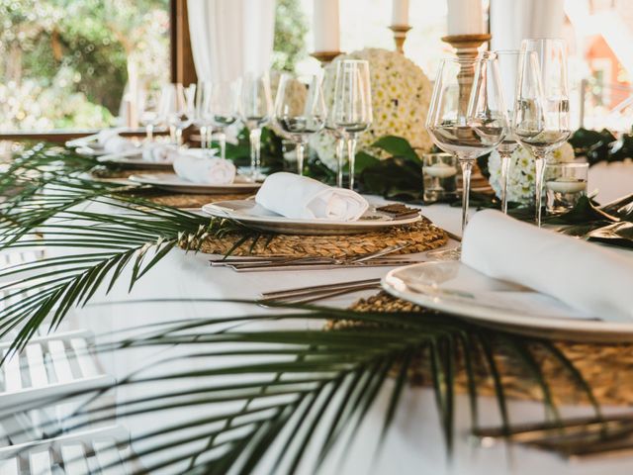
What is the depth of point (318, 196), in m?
1.10
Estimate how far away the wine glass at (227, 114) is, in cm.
211.7
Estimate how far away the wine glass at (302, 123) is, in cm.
150.3
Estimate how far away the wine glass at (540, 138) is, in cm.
101.9
